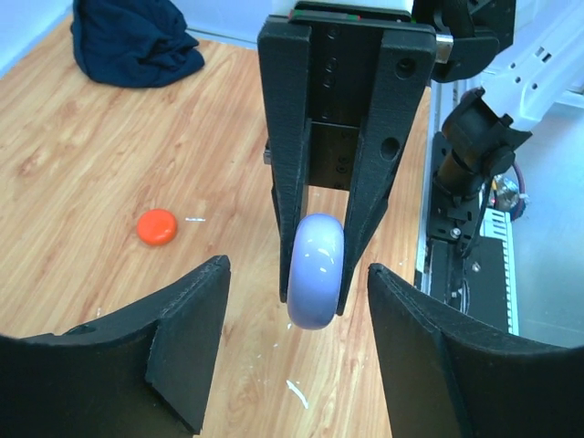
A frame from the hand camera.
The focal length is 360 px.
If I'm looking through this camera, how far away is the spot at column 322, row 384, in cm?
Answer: 38.1 cm
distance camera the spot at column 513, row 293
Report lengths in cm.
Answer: 44.6 cm
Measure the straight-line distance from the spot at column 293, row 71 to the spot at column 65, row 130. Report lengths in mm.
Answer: 531 mm
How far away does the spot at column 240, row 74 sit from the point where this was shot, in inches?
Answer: 24.8 in
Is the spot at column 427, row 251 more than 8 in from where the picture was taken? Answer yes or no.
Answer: yes
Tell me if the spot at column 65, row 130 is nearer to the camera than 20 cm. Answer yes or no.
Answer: no
